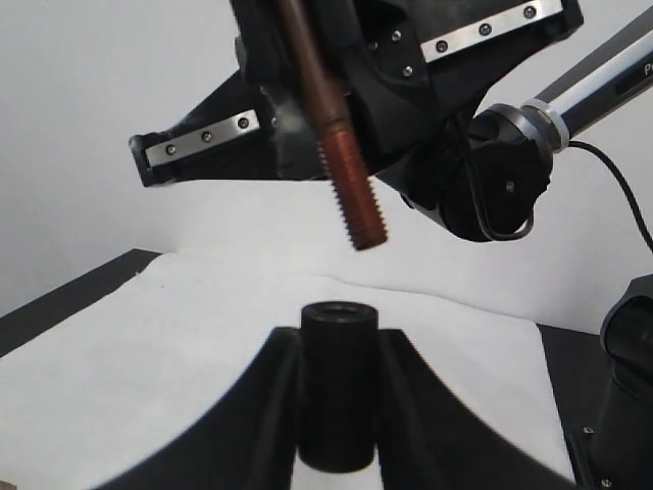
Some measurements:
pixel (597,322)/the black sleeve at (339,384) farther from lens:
pixel (597,322)
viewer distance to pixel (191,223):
0.828 m
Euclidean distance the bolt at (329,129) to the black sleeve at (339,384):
0.055 m
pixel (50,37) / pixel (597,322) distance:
0.895 m
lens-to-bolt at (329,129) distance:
0.112 m
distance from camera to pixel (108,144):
0.810 m
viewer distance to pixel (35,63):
0.790 m
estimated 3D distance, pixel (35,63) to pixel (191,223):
0.340 m
